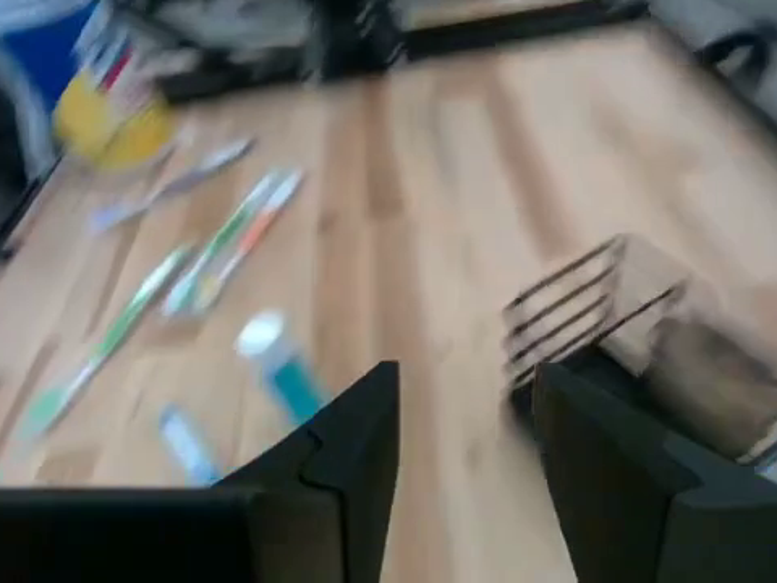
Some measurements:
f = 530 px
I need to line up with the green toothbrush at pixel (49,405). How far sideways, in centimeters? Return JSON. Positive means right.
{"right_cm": -27.4}

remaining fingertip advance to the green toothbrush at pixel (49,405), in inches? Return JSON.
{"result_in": 8.8}

